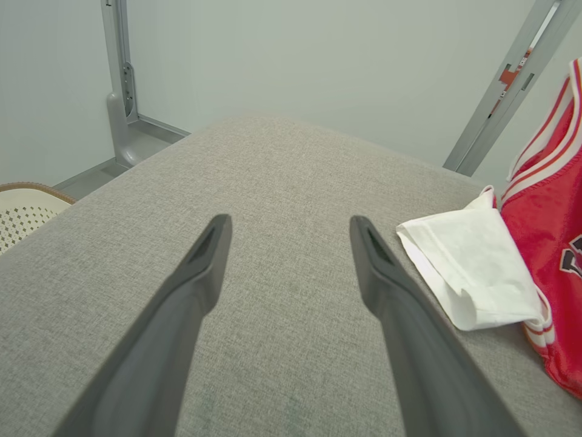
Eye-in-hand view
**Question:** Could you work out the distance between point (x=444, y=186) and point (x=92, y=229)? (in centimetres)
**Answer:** about 39.3 centimetres

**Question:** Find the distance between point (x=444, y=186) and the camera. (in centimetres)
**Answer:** about 38.4 centimetres

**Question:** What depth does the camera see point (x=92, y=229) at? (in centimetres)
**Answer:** about 23.7 centimetres

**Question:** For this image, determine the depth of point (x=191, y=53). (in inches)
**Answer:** about 31.5 inches

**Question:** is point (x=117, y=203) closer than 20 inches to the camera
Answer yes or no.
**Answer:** yes

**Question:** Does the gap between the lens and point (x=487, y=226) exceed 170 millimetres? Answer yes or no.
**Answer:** yes

